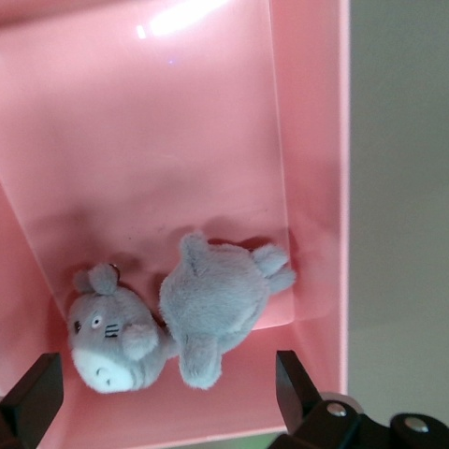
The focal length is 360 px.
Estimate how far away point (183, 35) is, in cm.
23.8
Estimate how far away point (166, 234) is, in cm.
31.2
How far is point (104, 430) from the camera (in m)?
0.309
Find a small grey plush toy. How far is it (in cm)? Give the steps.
Position in the image: (214, 295)
Edge pixels: (174, 270), (251, 329)
Size in the image = √((251 − 174)² + (329 − 270)²) = 97 px
Physical size ≈ 7.6 cm
Depth = focal length × physical size ÷ size in the image = 360 × 7.6 ÷ 97 = 28.2 cm
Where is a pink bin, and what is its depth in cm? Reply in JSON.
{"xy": [71, 133], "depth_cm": 26.7}
